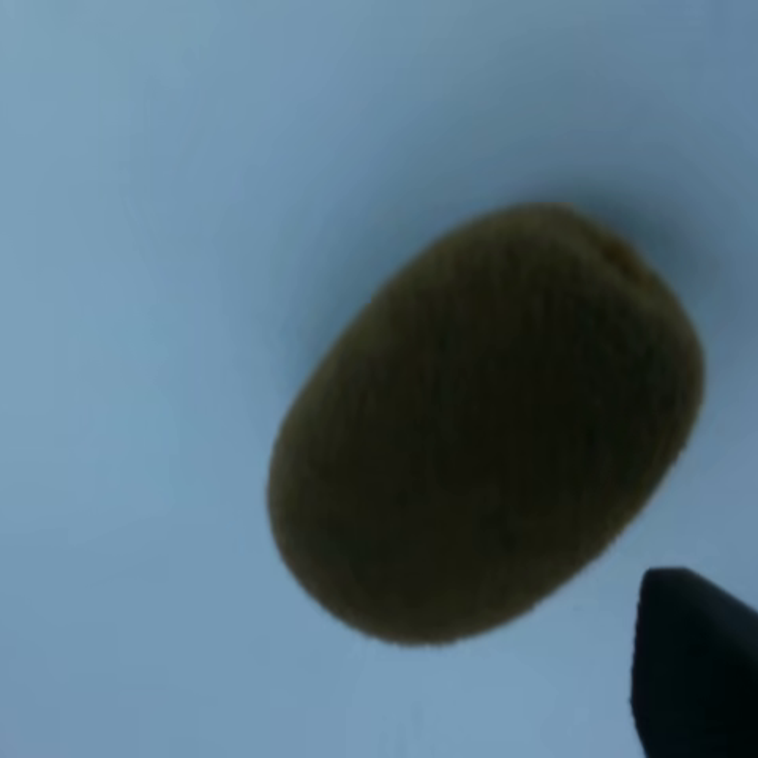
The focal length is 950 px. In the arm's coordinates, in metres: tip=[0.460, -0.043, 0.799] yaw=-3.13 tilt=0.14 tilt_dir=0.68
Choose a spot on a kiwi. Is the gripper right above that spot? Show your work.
Kiwi: at (488, 422)
Where the gripper would land: (318, 482)
Offset right in the picture ≈ 0.025 m
Offset up in the picture ≈ 0.013 m
Picture right, in the arm's axes = (cos(yaw), sin(yaw)) = (cos(-3.13), sin(-3.13)) = (-1.000, -0.012)
Picture up, in the arm's axes = (-sin(yaw), cos(yaw)) = (0.012, -1.000)
Move = offset right * picture right + offset up * picture up = 0.025 * (-1.000, -0.012) + 0.013 * (0.012, -1.000) = (-0.025, -0.013) m
Goal = tip + move = (0.460, -0.043) + (-0.025, -0.013) = (0.435, -0.056) m
Length of the move = sqrt((-0.025)^2 + (-0.013)^2) = 0.028 m
Lined up (within 0.02 m)? 0.028 >= 0.02, so no
